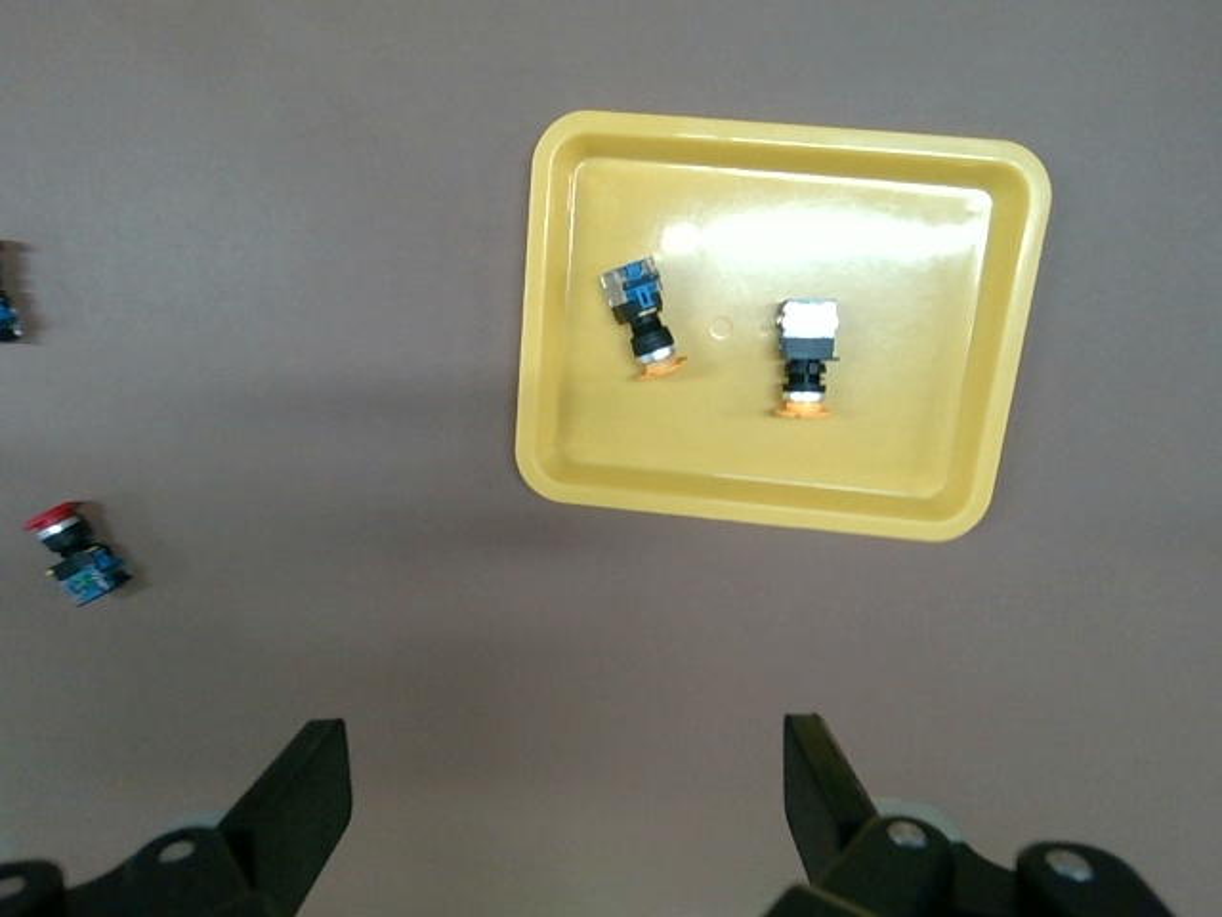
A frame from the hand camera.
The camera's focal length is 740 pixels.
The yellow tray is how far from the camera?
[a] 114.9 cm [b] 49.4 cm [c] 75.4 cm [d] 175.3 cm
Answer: b
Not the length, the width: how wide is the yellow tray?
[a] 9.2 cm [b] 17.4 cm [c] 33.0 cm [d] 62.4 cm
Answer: c
